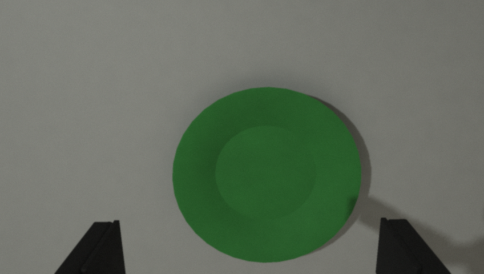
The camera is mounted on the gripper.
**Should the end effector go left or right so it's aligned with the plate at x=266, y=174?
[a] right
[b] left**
[a] right

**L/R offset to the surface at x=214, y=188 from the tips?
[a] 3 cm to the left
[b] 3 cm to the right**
[a] 3 cm to the left

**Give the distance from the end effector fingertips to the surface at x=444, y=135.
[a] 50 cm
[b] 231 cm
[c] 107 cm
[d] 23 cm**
[d] 23 cm

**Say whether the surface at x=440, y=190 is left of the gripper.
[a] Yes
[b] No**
[b] No

